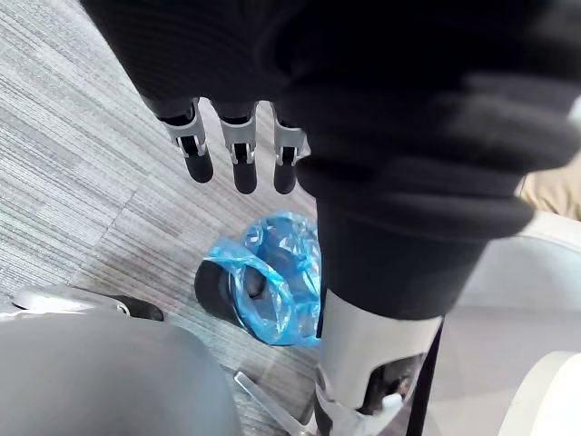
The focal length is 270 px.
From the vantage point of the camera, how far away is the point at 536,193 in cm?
64.3

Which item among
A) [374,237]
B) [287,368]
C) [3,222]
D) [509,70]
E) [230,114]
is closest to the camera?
[509,70]

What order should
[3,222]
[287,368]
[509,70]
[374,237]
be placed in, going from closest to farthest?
[509,70], [374,237], [3,222], [287,368]

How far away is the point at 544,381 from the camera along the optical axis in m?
0.256

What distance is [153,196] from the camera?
577 millimetres

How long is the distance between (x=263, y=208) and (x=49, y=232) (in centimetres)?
42.3

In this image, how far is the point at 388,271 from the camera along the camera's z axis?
2.63 inches

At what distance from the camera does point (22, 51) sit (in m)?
0.485

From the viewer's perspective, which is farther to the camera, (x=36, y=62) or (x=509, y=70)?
(x=36, y=62)

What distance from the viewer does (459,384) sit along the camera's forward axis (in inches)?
34.10

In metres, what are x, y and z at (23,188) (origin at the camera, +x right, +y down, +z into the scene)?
(-0.475, -0.066, 0.472)

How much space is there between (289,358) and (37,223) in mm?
597

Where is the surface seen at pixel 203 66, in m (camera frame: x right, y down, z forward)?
(-0.022, -0.038, 0.065)

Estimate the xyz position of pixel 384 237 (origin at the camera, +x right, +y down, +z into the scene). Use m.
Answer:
(0.020, 0.002, 0.062)

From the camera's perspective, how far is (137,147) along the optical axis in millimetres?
570

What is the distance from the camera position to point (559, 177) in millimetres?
632

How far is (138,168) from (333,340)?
1.991 ft

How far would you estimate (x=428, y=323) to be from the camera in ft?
0.254

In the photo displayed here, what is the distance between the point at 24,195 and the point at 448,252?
0.654 metres

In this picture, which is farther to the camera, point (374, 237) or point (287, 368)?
point (287, 368)

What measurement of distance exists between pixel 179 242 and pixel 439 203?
24.11 inches

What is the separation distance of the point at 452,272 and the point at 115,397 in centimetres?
17.6
